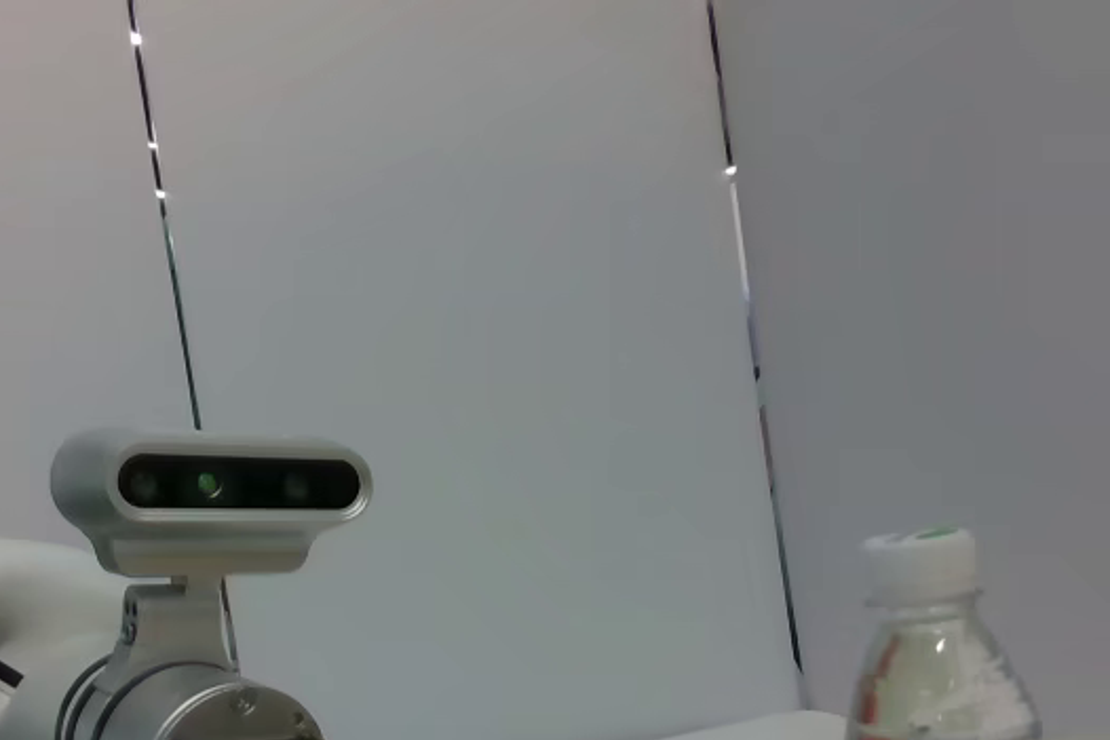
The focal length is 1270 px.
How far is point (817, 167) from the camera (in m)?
0.832
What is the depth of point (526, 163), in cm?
87.9
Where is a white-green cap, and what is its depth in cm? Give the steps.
Pixel: (925, 568)
Endpoints: (870, 575), (976, 558)
Apparent size = √((976 − 870)² + (575 − 558)²) = 107 px
True size ≈ 3.0 cm
Depth = focal length × true size / apparent size = 1270 × 3.0 / 107 = 35.6 cm
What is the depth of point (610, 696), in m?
0.908
